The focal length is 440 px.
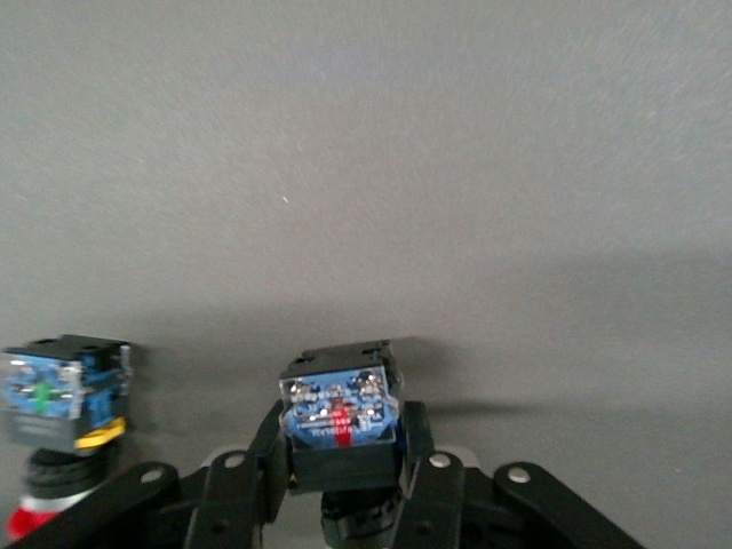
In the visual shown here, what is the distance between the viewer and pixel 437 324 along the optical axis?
172 mm

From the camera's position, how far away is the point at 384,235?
0.171 m

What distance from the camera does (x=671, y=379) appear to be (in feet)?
0.522

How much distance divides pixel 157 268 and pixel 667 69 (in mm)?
207

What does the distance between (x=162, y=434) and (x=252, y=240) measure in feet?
0.334

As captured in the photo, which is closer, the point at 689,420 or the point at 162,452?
the point at 689,420

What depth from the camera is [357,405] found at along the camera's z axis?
133mm

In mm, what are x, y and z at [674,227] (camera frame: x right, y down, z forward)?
(106, -17, 152)

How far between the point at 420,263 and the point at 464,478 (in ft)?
0.263

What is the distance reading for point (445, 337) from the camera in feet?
0.566

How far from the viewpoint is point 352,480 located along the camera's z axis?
132 mm

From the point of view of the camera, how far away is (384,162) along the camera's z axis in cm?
16.7

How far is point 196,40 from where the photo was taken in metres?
0.173

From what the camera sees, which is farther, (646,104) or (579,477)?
(579,477)

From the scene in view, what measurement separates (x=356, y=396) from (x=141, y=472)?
0.059 meters

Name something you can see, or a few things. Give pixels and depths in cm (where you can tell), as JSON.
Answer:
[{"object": "dark-bodied button", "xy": [340, 415], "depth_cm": 13.3}, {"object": "held button", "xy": [32, 520]}]

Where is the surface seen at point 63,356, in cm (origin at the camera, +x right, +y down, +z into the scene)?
(-12.4, 3.2, 17.8)

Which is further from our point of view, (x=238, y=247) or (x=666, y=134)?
(x=238, y=247)
